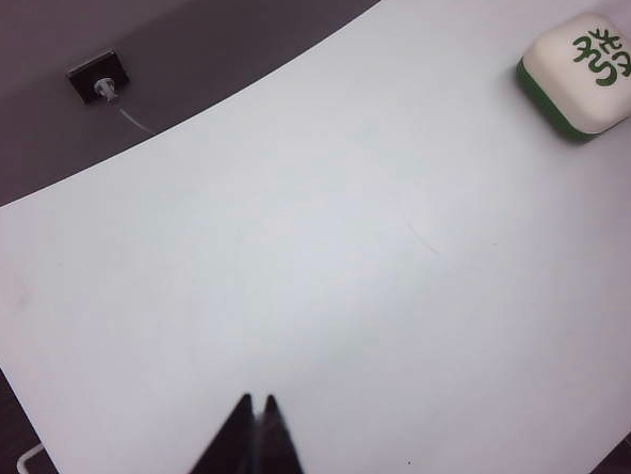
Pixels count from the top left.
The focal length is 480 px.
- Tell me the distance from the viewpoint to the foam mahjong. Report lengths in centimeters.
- 42.7 centimetres.
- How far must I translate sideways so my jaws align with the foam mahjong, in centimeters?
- Right: 25.0 centimetres.
